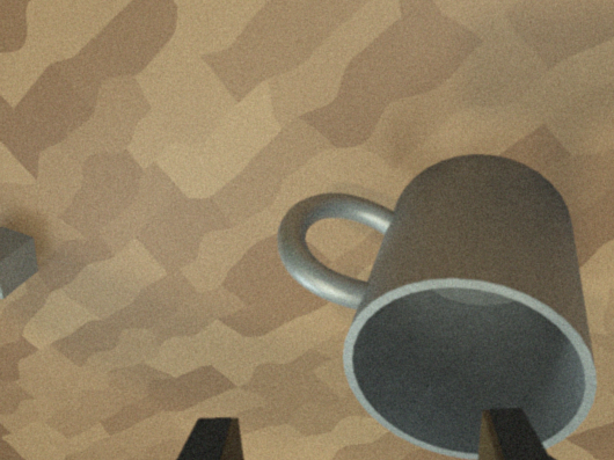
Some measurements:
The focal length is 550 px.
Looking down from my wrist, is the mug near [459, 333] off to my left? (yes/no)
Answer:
No.
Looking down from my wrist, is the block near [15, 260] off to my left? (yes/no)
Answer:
Yes.
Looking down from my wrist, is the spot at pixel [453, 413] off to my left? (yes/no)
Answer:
No.
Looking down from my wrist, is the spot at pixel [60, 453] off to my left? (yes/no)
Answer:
Yes.
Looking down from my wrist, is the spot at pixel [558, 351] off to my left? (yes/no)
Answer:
No.
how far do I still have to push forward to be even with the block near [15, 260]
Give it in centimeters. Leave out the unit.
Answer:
15.9
